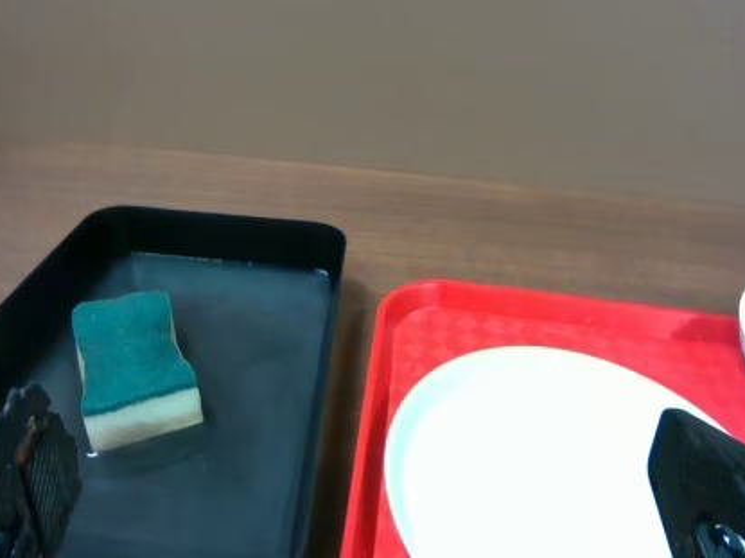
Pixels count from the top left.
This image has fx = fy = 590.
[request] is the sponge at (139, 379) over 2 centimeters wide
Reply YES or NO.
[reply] YES
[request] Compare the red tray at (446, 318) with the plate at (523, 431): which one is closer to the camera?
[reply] The plate
